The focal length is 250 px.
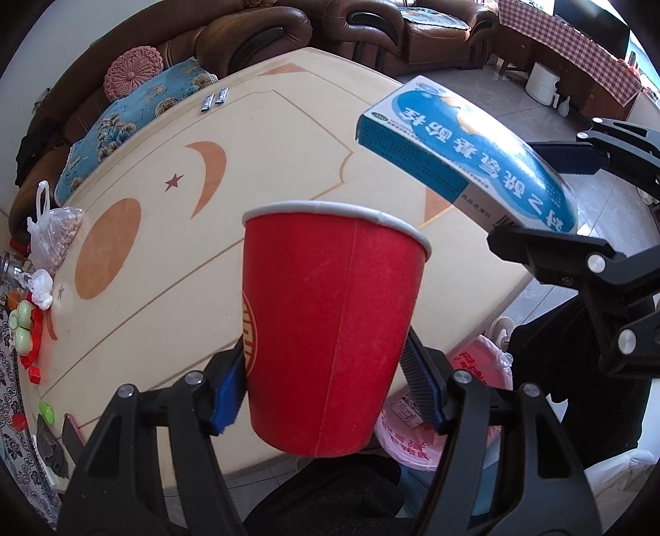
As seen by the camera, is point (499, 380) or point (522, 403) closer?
point (522, 403)

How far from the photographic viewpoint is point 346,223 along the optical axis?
7.5 centimetres

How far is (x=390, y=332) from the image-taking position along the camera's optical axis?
3.23 inches

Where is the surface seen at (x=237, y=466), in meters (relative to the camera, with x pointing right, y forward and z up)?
(-0.090, 0.175, -0.195)

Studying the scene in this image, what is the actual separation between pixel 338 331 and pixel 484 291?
21.2cm

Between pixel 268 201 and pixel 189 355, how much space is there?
0.198 meters

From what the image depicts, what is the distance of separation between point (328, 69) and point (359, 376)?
1.988ft

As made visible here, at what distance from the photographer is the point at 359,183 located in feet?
0.950

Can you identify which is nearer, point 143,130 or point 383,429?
point 383,429

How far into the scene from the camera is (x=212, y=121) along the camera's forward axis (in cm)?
40.5

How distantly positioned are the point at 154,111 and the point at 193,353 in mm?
1011

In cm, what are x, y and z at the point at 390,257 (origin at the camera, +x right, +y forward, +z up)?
(1.9, 7.8, 0.2)

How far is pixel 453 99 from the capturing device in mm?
98

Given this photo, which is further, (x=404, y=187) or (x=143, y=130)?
(x=143, y=130)

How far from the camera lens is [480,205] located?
0.086 metres

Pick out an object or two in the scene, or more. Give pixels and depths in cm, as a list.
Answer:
- bench (289, 136): 34.4 cm
- red paper cup (330, 326): 7.4 cm

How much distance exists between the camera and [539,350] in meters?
0.349

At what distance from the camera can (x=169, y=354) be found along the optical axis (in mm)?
227
